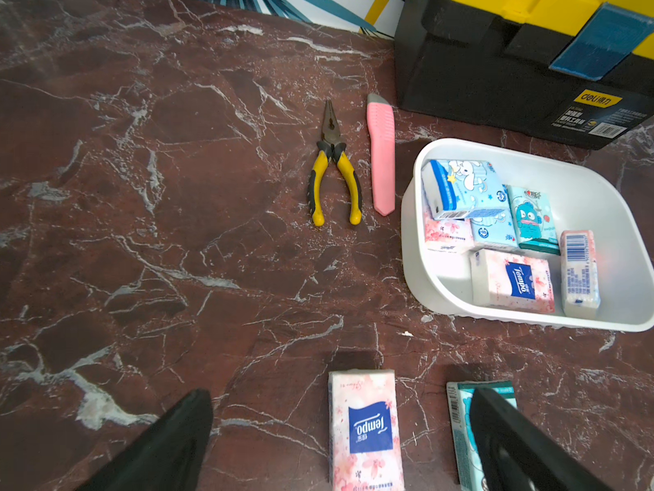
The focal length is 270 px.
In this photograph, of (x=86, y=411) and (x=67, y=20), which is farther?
(x=67, y=20)

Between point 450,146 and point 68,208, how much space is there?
1.179ft

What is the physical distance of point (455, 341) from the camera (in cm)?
26.4

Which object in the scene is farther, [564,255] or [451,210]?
[564,255]

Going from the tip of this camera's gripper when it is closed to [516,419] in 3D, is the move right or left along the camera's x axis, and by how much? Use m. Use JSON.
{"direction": "right", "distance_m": 0.048}

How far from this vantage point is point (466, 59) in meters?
0.289

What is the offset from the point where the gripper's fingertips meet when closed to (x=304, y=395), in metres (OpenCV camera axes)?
(-0.023, 0.066, 0.134)

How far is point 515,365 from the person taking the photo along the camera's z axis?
0.265 meters

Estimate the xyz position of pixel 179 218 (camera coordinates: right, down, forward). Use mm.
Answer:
(-138, -24, 267)

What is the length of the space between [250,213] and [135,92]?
18.6 centimetres

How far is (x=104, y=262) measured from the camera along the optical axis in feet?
0.799

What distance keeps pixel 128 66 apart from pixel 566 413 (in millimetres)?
573

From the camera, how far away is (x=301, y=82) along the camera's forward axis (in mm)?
355

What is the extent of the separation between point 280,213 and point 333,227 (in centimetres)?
5.6

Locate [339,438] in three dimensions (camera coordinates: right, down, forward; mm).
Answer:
(10, 130, 198)

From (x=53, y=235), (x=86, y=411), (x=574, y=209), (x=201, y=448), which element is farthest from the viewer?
(x=574, y=209)

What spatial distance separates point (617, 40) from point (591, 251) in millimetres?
192

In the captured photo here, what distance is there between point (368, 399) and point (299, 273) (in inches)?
4.62

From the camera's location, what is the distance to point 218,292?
0.248 meters

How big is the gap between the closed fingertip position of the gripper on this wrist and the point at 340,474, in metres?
0.137

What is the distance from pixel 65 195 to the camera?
10.17 inches

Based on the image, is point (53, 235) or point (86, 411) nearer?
point (86, 411)

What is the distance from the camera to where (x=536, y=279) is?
0.265m

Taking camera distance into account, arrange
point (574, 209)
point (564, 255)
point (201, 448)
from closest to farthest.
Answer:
point (201, 448) → point (564, 255) → point (574, 209)

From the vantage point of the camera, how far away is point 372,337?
25.4cm

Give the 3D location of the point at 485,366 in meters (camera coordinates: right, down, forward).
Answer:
(0.155, 0.110, 0.260)

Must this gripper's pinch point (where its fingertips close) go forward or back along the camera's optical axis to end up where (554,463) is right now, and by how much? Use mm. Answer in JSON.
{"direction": "back", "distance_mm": 35}
